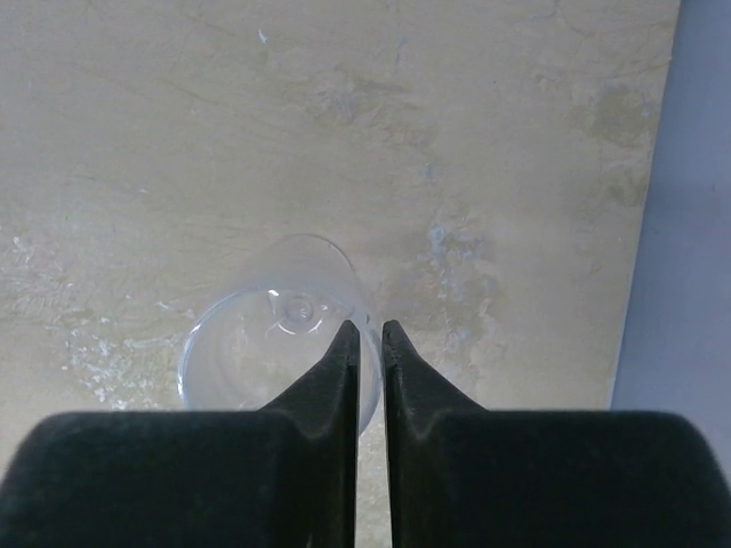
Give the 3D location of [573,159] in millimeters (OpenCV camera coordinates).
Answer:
(145, -87, 322)

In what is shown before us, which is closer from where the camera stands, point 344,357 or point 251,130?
point 344,357

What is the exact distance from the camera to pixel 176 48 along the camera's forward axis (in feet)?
0.92

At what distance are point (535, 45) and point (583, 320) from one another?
201 millimetres

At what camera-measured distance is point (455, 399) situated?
0.278 ft

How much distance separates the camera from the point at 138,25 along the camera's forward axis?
275 mm

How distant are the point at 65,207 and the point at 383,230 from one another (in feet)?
0.67

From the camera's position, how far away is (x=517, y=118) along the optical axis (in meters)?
0.31

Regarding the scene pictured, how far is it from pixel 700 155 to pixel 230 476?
0.39 metres

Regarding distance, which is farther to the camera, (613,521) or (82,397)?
(82,397)

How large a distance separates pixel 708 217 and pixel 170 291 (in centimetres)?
36.9

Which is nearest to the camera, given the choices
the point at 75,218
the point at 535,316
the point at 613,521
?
the point at 613,521

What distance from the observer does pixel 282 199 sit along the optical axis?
29.8 cm

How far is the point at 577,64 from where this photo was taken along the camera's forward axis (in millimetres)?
315

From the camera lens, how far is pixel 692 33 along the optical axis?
1.064 feet

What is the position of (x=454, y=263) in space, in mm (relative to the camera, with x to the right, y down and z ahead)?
(57, -12, 318)

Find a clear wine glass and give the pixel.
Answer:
[256,343]

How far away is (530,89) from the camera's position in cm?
31.3
